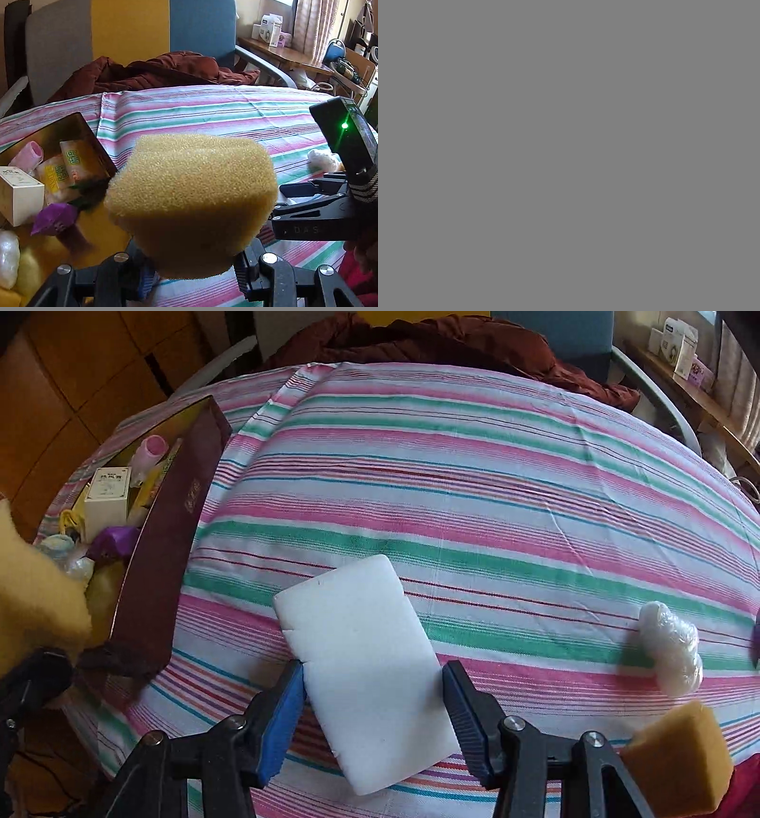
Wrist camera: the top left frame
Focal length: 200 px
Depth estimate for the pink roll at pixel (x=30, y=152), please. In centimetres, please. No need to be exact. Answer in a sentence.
The camera sees the pink roll at pixel (x=30, y=152) at a depth of 23 cm.
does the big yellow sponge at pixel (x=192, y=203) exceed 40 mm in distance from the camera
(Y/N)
Y
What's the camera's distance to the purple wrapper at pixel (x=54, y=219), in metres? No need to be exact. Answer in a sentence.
In this image, the depth of the purple wrapper at pixel (x=54, y=219) is roughly 0.16 m.
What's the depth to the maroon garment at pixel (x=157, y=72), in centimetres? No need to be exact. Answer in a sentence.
The range from the camera to the maroon garment at pixel (x=157, y=72) is 55 cm.
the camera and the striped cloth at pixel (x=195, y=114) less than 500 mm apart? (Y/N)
Y
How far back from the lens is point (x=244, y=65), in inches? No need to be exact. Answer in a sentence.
The depth of point (x=244, y=65) is 51 in.
